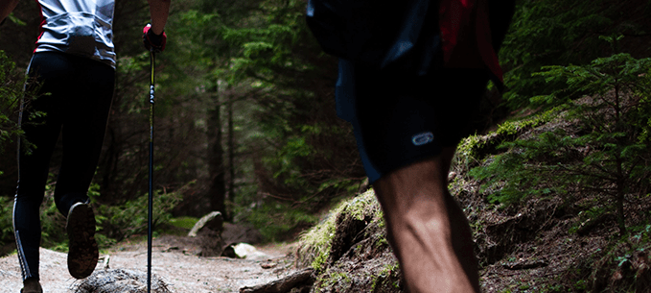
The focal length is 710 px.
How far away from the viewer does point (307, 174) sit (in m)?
10.2

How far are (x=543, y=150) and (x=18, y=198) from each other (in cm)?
299

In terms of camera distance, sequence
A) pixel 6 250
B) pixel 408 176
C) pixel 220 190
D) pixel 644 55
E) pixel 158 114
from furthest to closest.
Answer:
1. pixel 220 190
2. pixel 158 114
3. pixel 6 250
4. pixel 644 55
5. pixel 408 176

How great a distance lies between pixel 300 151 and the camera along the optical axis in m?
12.2

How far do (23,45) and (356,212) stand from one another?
25.2 ft

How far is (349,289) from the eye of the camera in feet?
15.1

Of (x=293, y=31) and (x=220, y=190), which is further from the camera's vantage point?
(x=220, y=190)

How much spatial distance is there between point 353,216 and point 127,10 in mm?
8066

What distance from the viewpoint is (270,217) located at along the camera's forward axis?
12433 millimetres

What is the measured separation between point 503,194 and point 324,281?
2013 mm

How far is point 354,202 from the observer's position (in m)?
5.81

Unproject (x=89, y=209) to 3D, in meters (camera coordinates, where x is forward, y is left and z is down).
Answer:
(4.11, 1.40, 0.38)

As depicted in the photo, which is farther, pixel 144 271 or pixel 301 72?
pixel 301 72

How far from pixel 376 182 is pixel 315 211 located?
946 centimetres

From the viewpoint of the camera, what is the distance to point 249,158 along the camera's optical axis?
930 inches

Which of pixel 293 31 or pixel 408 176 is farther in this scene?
pixel 293 31

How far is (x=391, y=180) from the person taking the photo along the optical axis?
1.75 metres

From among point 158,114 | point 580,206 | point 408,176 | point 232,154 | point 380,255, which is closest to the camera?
point 408,176

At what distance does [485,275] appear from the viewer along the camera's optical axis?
13.3 ft

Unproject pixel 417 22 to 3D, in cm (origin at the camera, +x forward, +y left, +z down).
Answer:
(177, -22, -30)

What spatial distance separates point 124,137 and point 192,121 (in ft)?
12.9

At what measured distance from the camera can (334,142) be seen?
11.3 m

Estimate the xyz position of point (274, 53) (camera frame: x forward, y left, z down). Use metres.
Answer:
(12.84, 0.93, -1.68)
